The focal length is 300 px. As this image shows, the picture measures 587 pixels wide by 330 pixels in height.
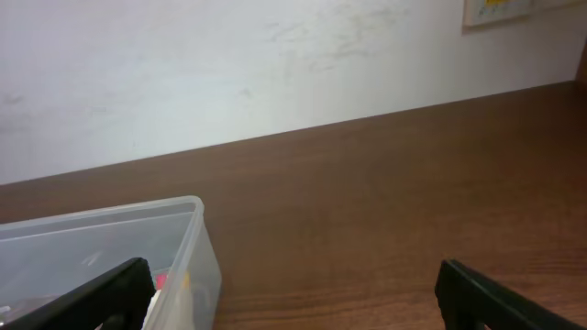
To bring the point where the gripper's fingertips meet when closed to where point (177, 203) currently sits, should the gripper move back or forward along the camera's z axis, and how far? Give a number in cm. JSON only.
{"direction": "forward", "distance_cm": 18.4}

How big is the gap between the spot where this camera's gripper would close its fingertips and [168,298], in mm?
131

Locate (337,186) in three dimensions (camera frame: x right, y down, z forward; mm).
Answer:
(67, 33, 429)

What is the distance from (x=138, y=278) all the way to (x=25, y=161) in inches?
30.59

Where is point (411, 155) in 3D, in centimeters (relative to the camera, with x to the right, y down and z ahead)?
(18.9, -1.3, 46.5)

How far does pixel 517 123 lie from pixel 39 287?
0.712 metres

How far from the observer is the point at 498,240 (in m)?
0.297

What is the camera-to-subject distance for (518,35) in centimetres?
55.6

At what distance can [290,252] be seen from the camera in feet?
1.096

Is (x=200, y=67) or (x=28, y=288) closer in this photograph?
(x=28, y=288)

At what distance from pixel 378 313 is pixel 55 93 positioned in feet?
2.231

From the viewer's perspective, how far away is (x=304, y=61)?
56.7cm

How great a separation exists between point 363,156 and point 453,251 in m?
0.225

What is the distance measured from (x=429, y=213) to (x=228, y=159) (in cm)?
36.4

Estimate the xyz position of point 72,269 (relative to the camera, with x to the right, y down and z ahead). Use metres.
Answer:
(-0.235, 0.115, 0.318)

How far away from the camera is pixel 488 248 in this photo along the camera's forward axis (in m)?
0.290

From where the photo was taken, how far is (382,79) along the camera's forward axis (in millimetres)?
589

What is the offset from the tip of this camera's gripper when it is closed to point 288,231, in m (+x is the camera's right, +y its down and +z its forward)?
(-0.003, 0.048, 0.271)

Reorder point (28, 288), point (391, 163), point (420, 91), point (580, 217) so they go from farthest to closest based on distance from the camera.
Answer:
point (420, 91), point (391, 163), point (28, 288), point (580, 217)

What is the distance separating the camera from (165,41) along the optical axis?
539mm

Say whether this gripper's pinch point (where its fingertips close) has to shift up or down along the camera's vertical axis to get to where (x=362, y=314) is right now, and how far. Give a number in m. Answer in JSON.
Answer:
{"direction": "down", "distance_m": 0.096}

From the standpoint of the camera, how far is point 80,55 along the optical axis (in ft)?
1.787

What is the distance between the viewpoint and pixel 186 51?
0.549 m

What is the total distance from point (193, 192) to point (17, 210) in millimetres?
352

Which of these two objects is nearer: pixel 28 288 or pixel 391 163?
pixel 28 288

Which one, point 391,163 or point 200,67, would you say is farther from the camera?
point 200,67

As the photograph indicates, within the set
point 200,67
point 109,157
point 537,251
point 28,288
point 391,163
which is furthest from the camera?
point 109,157
